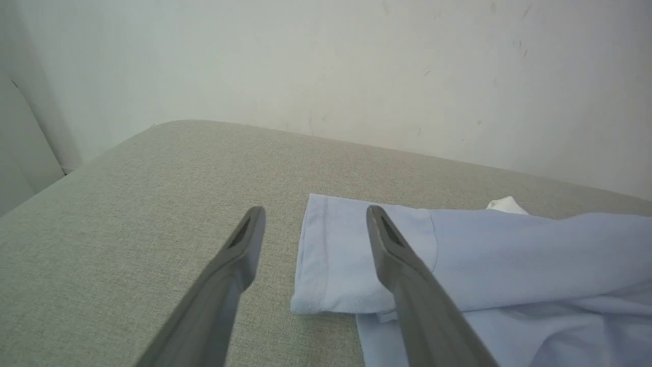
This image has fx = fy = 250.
Can you tell how much farther the camera is from the pale wall located at <357, 66> than from the garment located at <510, 254>?
Answer: 0.347 m
Can you tell how much farther the camera is from the surface at <322, 174> than from the surface at <310, 233>?
Answer: 0.105 m
Can you tell how much farther the camera is from the surface at <245, 101> than from the surface at <558, 288>?
Answer: 0.435 m
Can you tell how much farther the camera is from the surface at <115, 36> than from the surface at <328, 339>?
Answer: 0.391 m
Estimate the real-world distance between the pale wall located at <357, 66> and the surface at <328, 339>.
Answer: 0.520 m
Estimate how far from the lens the surface at <299, 190> is.
Answer: 0.298 m
